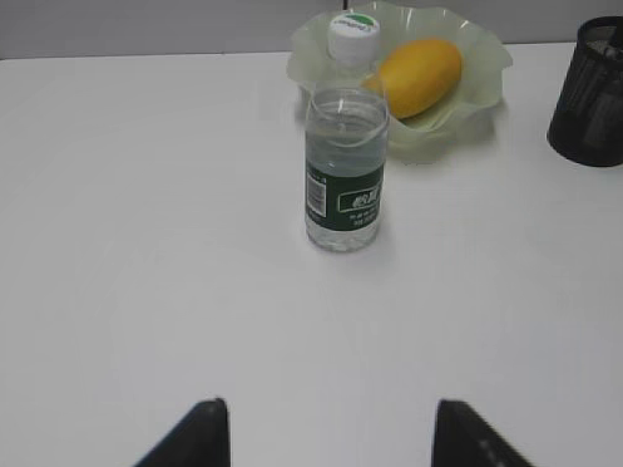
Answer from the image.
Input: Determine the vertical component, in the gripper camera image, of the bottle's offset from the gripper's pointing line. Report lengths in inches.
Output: up: 1.3 inches
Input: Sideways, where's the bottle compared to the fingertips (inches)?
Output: right: 0.6 inches
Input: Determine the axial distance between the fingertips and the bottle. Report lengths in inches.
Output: about 12.5 inches
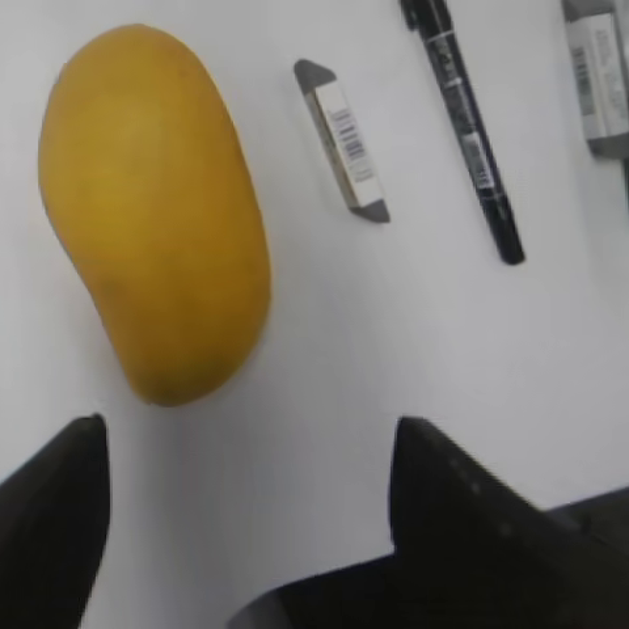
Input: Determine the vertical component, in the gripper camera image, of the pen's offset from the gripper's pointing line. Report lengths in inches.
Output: up: 1.3 inches
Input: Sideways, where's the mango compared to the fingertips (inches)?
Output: left: 1.1 inches
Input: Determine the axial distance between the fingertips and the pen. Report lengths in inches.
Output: about 5.8 inches
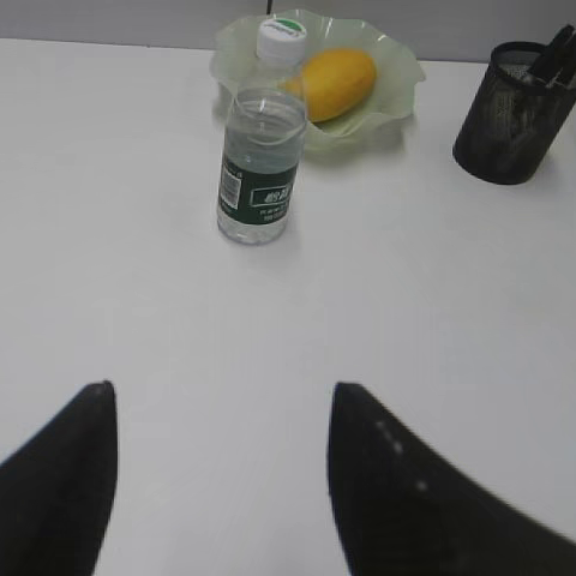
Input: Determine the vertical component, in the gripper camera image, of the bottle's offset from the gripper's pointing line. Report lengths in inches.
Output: up: 0.8 inches
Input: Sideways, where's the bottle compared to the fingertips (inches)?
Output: right: 1.4 inches
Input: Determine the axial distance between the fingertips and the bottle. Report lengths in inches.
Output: about 12.4 inches
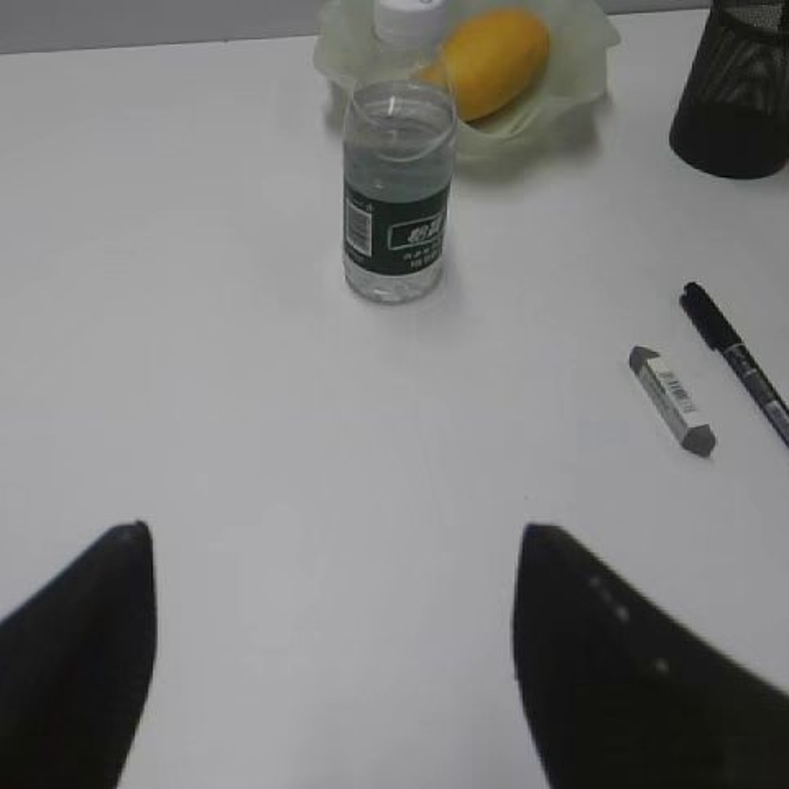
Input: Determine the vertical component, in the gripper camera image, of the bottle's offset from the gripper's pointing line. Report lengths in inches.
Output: up: 1.7 inches
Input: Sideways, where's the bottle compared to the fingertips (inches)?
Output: right: 1.5 inches
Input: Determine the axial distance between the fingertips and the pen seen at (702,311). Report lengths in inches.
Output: about 13.2 inches
